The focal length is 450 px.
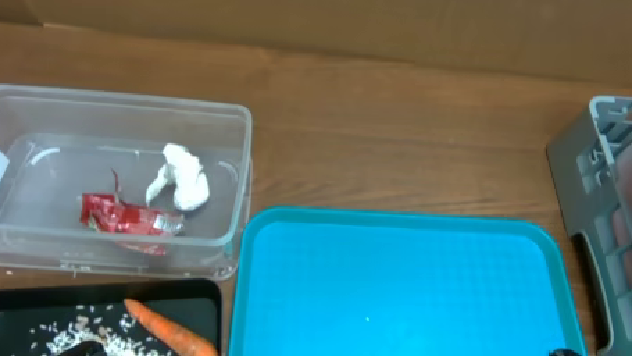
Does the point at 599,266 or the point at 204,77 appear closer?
the point at 599,266

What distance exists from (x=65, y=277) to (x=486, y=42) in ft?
2.242

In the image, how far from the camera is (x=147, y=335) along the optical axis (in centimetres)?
49.2

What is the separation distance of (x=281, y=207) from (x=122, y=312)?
22.0 cm

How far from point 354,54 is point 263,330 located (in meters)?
0.474

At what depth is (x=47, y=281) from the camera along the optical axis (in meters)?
0.521

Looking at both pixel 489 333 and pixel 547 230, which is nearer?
pixel 489 333

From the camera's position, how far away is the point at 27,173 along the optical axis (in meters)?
0.588

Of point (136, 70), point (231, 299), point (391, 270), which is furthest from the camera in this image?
point (136, 70)

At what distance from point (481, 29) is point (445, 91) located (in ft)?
0.343

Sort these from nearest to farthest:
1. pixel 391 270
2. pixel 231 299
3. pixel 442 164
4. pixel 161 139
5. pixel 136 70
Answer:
pixel 231 299, pixel 391 270, pixel 161 139, pixel 442 164, pixel 136 70

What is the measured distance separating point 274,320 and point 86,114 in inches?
13.46

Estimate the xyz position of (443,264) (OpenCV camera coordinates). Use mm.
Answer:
(164, 111, 568)

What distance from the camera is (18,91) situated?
54.4cm

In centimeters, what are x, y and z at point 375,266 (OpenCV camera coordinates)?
(7.5, 11.1, 55.9)

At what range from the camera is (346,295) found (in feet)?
1.757

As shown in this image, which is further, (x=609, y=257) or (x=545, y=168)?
(x=545, y=168)

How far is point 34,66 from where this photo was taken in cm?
69.8

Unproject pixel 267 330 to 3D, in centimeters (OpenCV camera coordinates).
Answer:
(-5.5, 17.4, 50.6)

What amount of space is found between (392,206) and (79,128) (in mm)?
420

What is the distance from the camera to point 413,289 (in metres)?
0.546

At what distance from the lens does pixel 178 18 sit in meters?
0.733

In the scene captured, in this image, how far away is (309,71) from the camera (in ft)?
2.417
